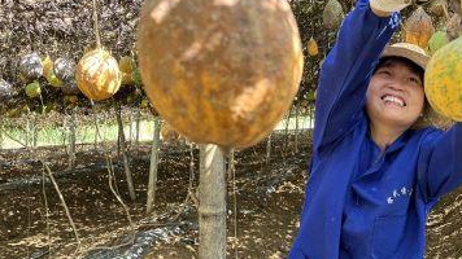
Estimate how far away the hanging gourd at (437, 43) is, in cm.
221.2
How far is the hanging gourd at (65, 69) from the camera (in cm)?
584.8
